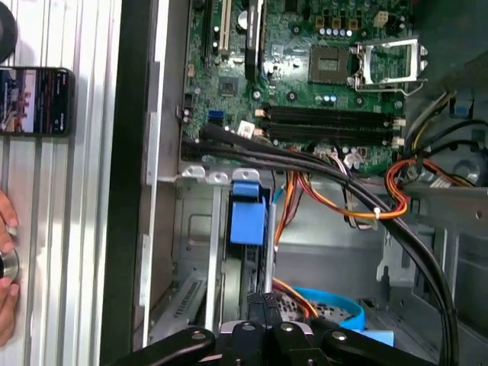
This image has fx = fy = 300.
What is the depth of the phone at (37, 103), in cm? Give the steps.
Physical span ≈ 7.7 cm
Endpoints: (37, 67), (37, 134)
Span in the image = 134 − 67 = 67 px
Distance = focal length × physical span / span in the image = 300 × 7.7 / 67 = 34.5 cm
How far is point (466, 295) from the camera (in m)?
0.283
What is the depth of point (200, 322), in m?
0.242
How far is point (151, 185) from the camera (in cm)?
19.1
